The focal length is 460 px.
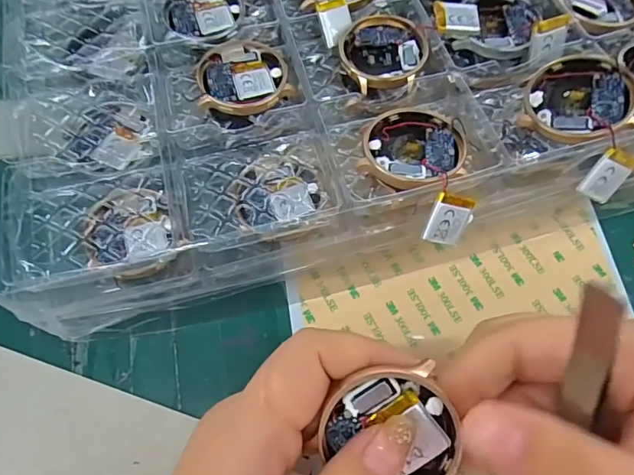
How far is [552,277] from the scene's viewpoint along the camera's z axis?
239 millimetres

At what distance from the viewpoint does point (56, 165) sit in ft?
0.718

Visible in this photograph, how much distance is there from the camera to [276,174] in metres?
0.212

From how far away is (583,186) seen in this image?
20.3cm

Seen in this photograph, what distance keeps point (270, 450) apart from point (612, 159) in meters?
0.179

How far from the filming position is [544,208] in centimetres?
25.1

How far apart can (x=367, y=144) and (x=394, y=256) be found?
0.066 meters

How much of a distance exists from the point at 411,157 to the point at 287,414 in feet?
0.411

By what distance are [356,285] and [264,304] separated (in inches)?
1.89

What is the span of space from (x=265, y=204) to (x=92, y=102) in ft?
0.364

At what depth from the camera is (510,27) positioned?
0.245 metres

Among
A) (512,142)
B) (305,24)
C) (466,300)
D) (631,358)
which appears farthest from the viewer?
(305,24)

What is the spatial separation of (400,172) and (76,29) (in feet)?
0.664

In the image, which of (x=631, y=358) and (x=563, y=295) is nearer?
(x=631, y=358)

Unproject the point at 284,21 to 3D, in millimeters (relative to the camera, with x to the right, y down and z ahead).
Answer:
(-18, -120, 260)

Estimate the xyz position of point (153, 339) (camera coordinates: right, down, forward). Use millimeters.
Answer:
(-81, 51, 228)

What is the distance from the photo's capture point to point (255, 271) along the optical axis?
0.777ft

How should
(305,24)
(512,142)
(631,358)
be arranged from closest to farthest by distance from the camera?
(631,358)
(512,142)
(305,24)

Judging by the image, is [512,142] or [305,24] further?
[305,24]

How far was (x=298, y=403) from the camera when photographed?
140 millimetres

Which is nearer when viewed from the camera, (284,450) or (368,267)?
(284,450)

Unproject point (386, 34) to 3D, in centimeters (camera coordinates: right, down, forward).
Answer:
(3.6, -10.6, 24.3)

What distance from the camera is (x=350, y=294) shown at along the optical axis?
0.772ft
